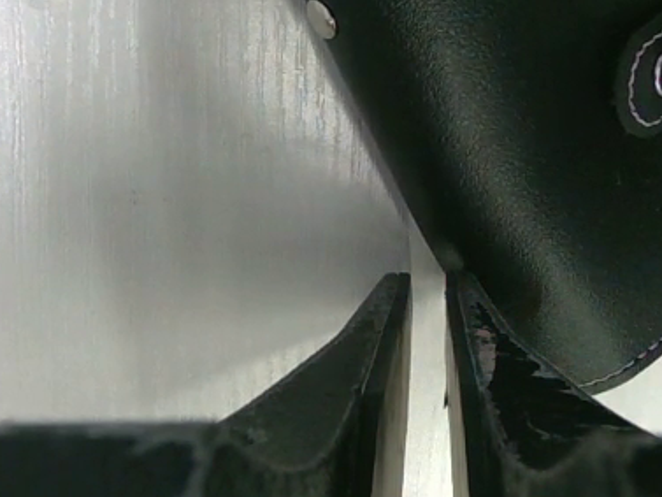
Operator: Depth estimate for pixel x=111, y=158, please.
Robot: 128 millimetres
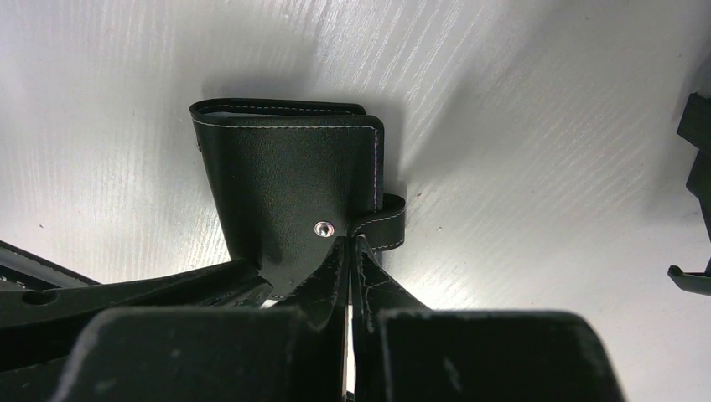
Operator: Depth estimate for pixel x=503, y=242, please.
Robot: 168 millimetres
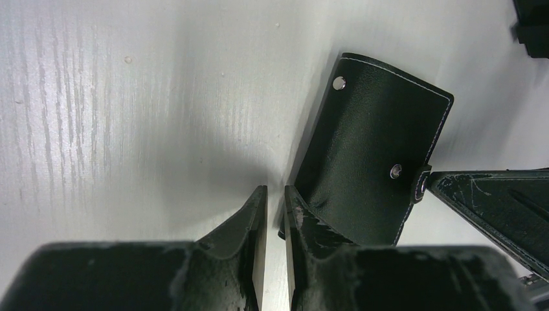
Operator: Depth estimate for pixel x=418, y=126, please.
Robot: 157 millimetres
